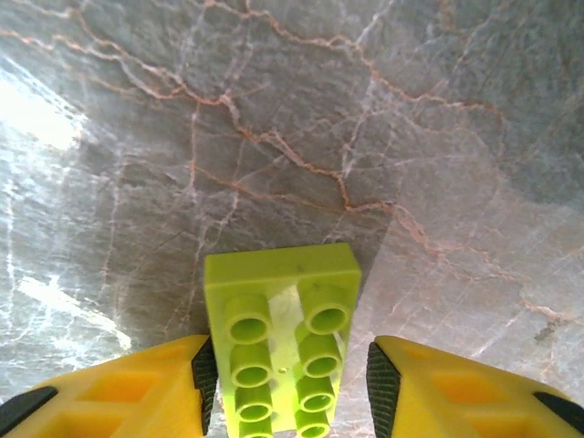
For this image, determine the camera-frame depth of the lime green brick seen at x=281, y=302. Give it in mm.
Maybe 75 millimetres.

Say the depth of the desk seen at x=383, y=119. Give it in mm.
I'd say 65 millimetres.

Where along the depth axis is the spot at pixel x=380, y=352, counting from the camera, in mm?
It's 82 millimetres away.

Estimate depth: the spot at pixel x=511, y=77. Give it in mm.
Roughly 64 millimetres.

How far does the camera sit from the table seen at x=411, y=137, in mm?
It's roughly 68 millimetres from the lens.

